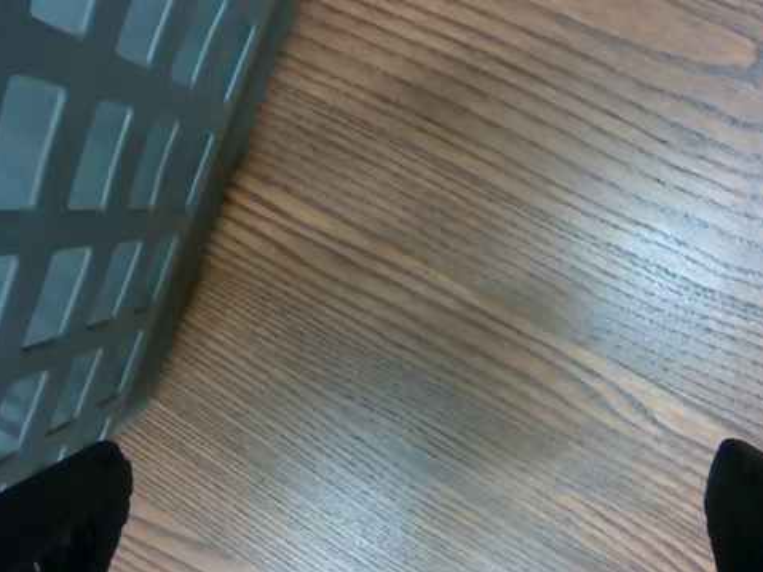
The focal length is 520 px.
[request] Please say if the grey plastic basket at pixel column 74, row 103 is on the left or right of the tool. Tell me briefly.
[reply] The grey plastic basket lies to the gripper's left.
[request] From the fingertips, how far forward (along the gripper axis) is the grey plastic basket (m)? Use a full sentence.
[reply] In the pointing direction, the distance still to close between the jaws and the grey plastic basket is 0.044m.
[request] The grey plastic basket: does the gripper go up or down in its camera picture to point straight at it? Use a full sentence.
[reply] In the camera picture, the jaws need to travel toward the grey plastic basket by going up.
